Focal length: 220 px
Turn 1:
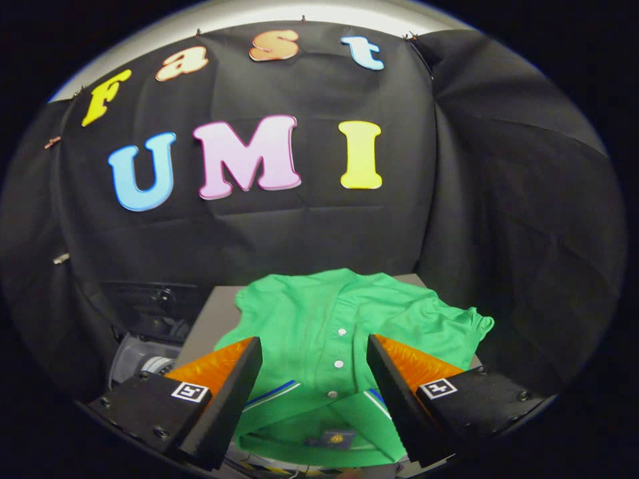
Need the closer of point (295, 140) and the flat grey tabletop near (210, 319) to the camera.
Should be the flat grey tabletop near (210, 319).

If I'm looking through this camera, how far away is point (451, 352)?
That's 17.2 cm.

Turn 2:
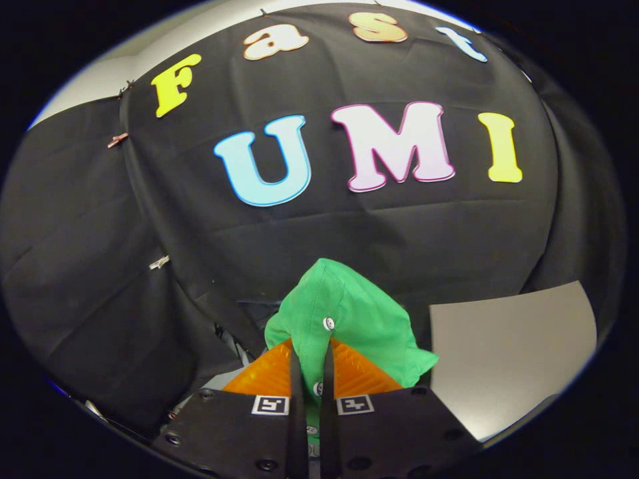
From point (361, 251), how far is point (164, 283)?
I'd say 89.1 cm.

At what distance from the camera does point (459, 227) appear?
Looks like 66.8 cm.

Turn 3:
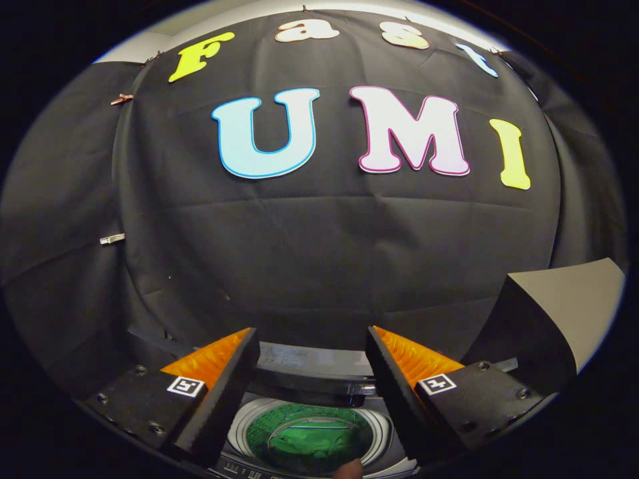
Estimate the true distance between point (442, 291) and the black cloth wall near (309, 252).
About 45.9 cm.

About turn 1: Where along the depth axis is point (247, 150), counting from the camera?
Depth: 66.2 cm.

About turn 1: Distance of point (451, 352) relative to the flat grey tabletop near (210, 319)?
~33.7 cm

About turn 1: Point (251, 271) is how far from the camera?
Estimated at 82.3 cm.

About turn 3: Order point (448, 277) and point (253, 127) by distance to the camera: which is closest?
Point (253, 127).

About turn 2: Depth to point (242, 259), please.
The camera is 83.7 cm from point (242, 259).

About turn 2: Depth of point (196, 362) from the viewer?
The depth is 93.1 cm.

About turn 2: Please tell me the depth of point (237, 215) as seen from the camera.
I'd say 75.1 cm.

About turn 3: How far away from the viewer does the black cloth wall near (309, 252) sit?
The depth is 61.1 cm.

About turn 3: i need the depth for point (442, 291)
62.1 cm, roughly.

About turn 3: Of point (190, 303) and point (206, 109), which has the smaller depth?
The closer one is point (206, 109).

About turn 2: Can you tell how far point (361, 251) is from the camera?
Approximately 75.9 cm.

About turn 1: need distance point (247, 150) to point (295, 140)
~17.0 cm

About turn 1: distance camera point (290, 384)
16.8 cm or so.

